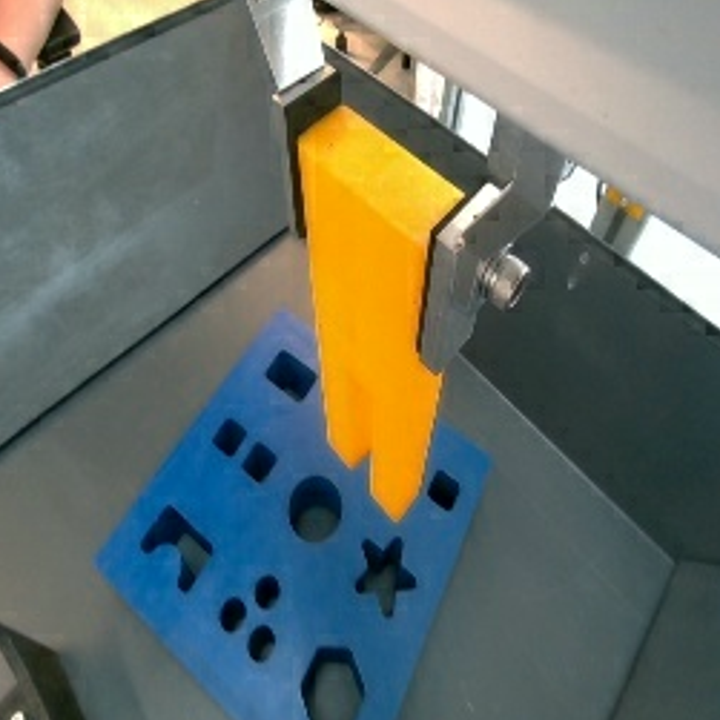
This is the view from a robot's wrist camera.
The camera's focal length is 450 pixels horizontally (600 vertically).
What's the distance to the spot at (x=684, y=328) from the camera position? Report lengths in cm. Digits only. 33.2
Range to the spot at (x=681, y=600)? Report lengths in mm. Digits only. 371
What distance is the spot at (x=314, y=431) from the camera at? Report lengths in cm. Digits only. 38.7
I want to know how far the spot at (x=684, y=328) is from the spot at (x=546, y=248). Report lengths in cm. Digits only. 11.1
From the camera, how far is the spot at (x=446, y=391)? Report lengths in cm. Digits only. 47.1
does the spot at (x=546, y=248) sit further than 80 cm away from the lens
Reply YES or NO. NO
